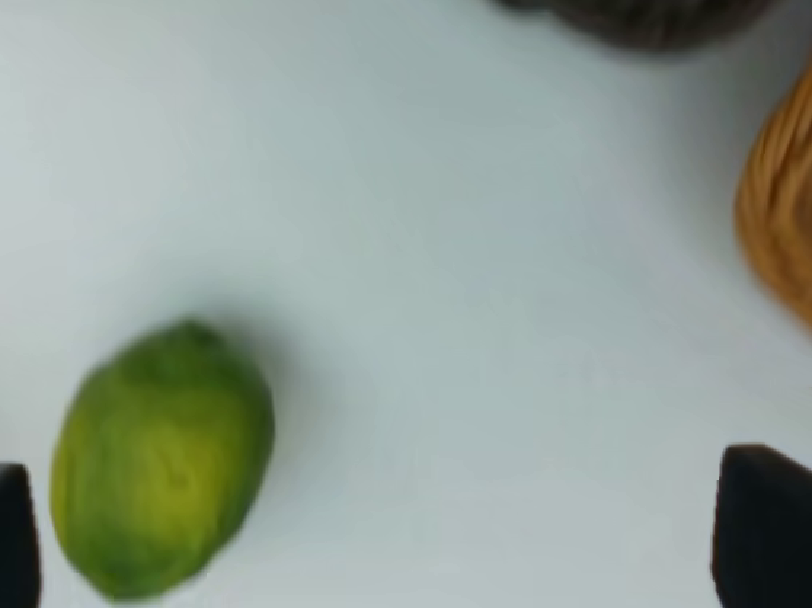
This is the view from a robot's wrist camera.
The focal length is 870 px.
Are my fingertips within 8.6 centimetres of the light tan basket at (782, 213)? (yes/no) no
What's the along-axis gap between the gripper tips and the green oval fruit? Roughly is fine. approximately 10 centimetres
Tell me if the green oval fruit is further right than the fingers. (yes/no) no
